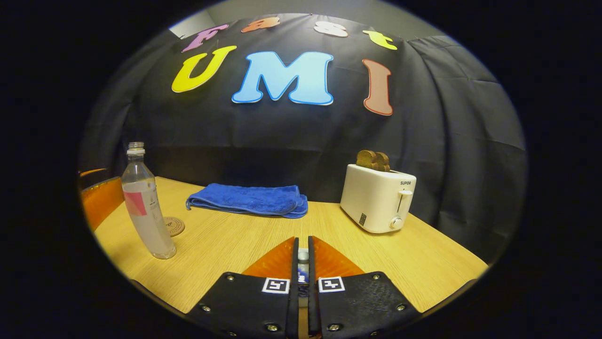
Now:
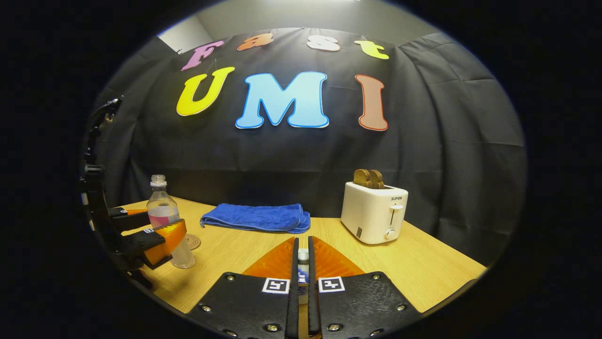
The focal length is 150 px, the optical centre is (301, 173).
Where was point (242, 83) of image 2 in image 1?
[243, 60]
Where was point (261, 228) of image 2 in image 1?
[253, 210]
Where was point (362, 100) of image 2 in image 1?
[368, 83]
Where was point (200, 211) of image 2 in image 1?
[187, 191]
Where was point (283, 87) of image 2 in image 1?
[286, 64]
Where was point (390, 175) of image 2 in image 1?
[392, 161]
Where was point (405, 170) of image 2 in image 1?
[408, 158]
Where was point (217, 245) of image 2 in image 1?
[203, 230]
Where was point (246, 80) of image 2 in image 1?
[248, 57]
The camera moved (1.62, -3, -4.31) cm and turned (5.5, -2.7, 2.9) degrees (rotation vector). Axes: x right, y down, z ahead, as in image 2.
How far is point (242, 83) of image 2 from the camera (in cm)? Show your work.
Same point in image 1: (243, 60)
Lens distortion: too large to triangulate
Estimated depth ~ 52.1 cm
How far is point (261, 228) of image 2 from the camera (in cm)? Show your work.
Same point in image 1: (253, 210)
Lens distortion: too large to triangulate
Estimated depth ~ 40.6 cm
